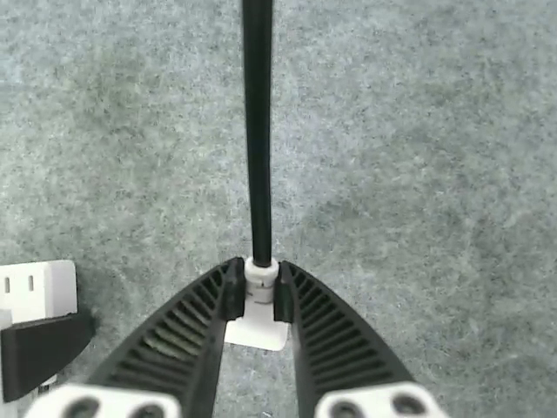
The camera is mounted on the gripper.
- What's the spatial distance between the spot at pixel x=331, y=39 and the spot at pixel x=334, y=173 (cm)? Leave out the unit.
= 7.0
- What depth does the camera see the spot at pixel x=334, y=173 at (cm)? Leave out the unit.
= 19.9
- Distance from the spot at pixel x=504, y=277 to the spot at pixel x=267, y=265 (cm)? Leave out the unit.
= 12.8
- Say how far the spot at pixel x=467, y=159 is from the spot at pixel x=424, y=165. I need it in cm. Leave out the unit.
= 2.1
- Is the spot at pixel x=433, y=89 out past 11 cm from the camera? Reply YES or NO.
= YES
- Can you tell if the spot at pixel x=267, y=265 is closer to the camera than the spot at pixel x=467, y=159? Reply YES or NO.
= YES
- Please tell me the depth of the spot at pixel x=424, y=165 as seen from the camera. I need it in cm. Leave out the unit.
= 19.4
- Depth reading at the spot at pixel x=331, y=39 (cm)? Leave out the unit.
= 20.5
